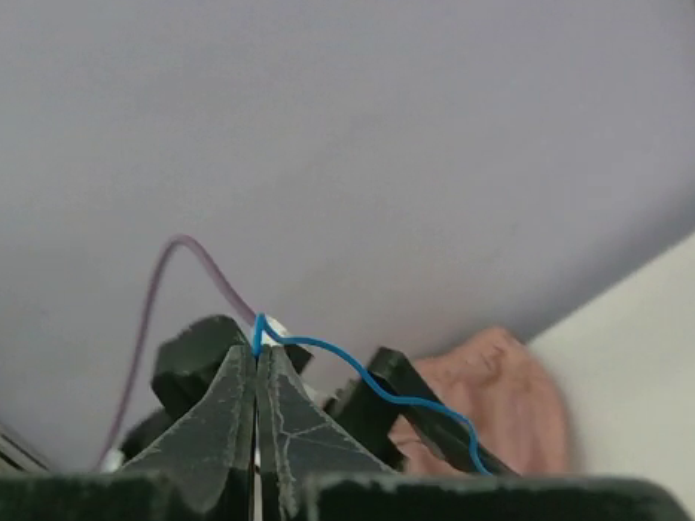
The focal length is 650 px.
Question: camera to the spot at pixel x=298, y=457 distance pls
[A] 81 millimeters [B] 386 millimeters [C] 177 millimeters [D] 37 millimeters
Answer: A

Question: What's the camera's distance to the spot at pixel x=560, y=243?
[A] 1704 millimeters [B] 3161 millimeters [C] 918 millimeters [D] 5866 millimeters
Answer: C

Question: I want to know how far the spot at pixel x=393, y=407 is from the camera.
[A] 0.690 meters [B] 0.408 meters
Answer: B

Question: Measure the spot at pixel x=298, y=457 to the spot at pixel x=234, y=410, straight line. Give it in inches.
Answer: 0.8 inches.

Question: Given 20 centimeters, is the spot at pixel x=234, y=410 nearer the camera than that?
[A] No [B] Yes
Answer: B

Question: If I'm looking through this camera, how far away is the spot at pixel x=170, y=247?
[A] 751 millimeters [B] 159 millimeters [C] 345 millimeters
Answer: A

